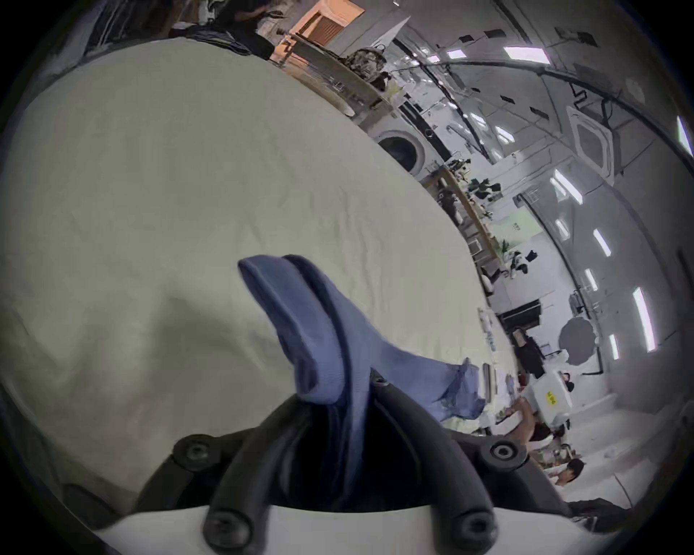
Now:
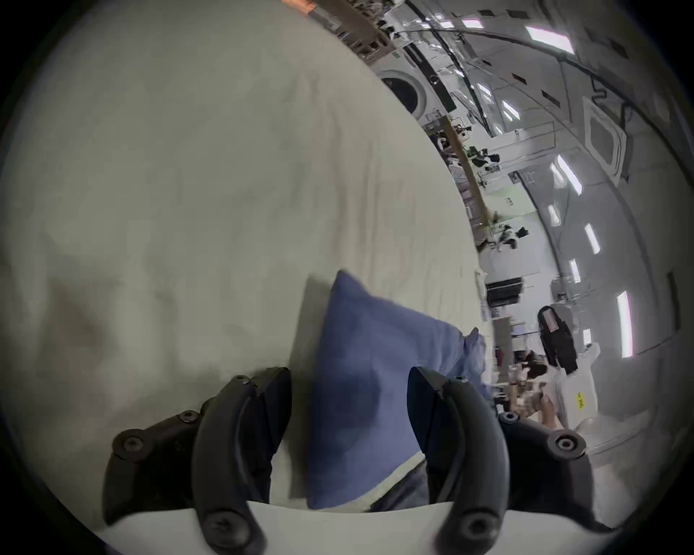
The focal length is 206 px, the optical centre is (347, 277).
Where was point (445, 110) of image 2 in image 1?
[442, 160]
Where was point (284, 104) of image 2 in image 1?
[331, 241]
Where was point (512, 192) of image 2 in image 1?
[517, 216]
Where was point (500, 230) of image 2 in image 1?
[511, 257]
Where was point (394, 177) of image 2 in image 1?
[397, 263]
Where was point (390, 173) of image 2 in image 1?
[394, 261]
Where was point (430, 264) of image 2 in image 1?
[426, 317]
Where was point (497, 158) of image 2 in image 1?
[498, 187]
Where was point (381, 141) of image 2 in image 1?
[386, 235]
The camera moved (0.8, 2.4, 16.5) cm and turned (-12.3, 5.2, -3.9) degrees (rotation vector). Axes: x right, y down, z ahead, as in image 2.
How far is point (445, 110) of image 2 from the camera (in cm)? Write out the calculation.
Match in image 1: (442, 160)
Lens distortion: too large to triangulate
Depth ≈ 101.1 cm
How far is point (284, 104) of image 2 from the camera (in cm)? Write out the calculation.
Match in image 1: (331, 241)
Lens distortion: too large to triangulate
Depth ≈ 13.2 cm
